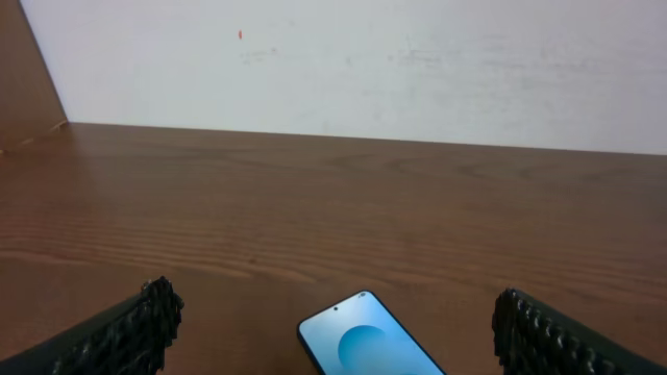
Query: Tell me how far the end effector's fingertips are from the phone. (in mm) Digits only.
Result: 185
